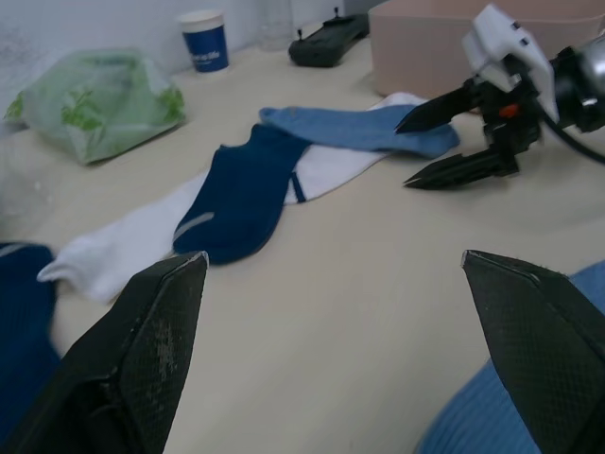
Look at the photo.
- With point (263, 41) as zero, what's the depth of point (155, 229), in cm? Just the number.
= -41
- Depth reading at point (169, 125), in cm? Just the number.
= 46
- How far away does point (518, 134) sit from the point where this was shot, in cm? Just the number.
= 27
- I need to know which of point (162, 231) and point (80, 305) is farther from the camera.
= point (162, 231)
